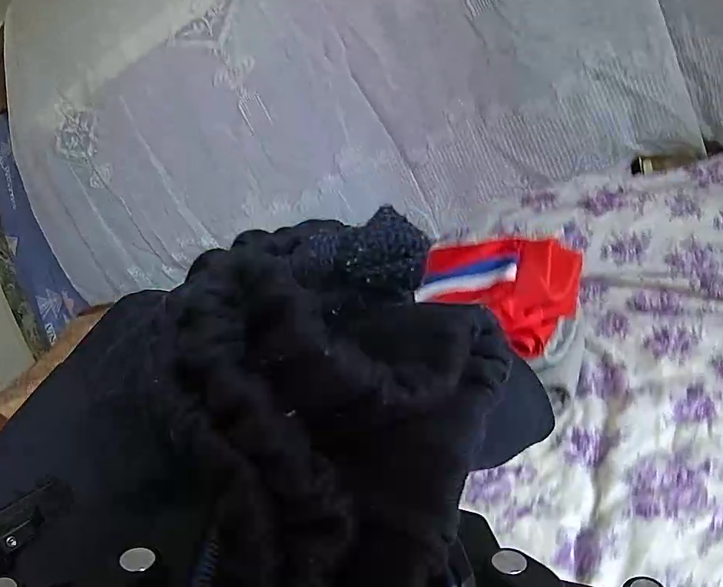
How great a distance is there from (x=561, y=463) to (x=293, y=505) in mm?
307

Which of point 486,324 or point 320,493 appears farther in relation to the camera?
point 486,324

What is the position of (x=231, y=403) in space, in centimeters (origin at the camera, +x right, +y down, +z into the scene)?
(-2.6, 2.2, 9.3)

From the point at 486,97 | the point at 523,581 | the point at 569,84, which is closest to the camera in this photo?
the point at 523,581

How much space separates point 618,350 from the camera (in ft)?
1.399

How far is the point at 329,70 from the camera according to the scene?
726mm

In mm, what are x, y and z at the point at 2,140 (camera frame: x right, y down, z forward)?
(-1287, -619, 1311)

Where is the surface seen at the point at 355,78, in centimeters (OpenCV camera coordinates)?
(-0.5, -35.1, 71.7)

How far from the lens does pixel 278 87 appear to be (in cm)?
77.1

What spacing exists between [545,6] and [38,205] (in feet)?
4.176

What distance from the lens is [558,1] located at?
1.646 ft

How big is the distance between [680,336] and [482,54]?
0.450 metres

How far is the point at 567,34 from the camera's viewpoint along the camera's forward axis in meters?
0.516

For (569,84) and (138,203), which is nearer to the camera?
(569,84)

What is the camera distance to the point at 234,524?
0.082 metres

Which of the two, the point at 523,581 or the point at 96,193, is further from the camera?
the point at 96,193

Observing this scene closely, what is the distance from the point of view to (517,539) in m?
0.275

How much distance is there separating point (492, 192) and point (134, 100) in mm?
742

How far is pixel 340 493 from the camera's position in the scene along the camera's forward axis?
0.089 m

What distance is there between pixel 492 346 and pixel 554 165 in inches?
23.05

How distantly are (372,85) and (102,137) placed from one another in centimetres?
63.9

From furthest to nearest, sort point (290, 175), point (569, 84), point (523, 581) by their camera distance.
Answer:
point (290, 175) > point (569, 84) > point (523, 581)

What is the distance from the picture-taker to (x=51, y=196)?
3.454 ft
